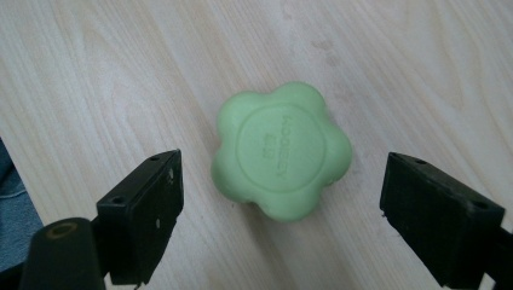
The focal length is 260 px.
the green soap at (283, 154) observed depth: 11.3cm
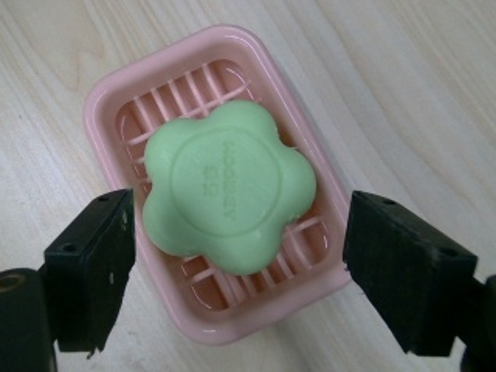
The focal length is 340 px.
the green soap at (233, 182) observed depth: 11.7cm
